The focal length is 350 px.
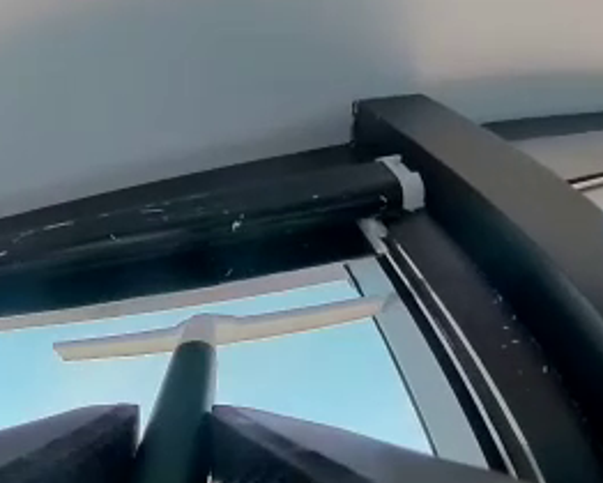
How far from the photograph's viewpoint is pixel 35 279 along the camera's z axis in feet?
0.66

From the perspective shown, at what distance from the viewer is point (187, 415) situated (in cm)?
10.1

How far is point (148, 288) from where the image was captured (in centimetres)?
22.0

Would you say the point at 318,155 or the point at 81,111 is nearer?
the point at 81,111

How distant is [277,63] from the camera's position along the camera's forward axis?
0.31 meters

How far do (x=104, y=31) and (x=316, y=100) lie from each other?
211 mm

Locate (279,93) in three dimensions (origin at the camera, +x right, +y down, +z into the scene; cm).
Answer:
(-1.6, -14.4, 32.9)

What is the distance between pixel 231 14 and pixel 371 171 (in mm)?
179

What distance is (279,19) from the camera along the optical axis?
0.28 metres

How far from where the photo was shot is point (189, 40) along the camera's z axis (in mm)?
271

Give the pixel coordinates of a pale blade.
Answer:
(217,327)

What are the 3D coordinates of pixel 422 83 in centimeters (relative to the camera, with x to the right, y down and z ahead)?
(13.5, -16.3, 36.7)

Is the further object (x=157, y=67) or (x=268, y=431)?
(x=157, y=67)

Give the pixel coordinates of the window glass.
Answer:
(21,376)

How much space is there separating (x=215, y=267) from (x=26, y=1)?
0.28 meters

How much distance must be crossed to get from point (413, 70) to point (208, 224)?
0.28 metres

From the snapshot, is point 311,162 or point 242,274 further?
point 311,162

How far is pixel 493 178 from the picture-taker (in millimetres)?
234

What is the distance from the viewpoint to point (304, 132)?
0.36m
